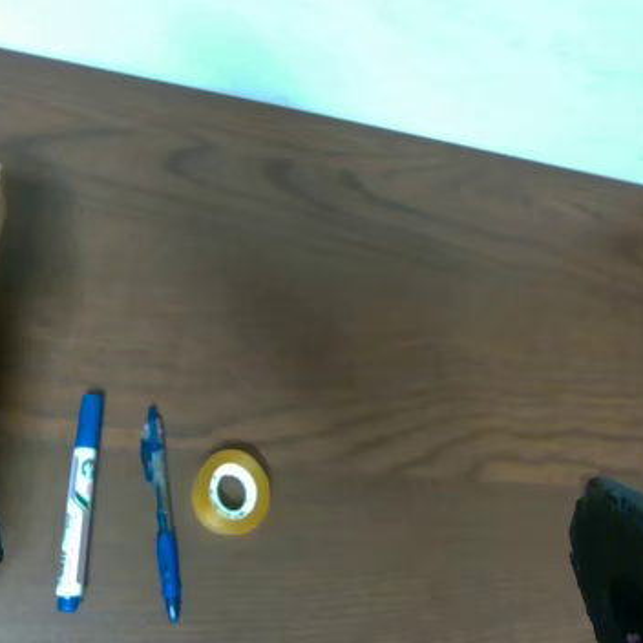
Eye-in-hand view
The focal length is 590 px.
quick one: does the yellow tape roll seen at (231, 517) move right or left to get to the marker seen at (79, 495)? left
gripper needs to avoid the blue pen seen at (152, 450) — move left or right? right
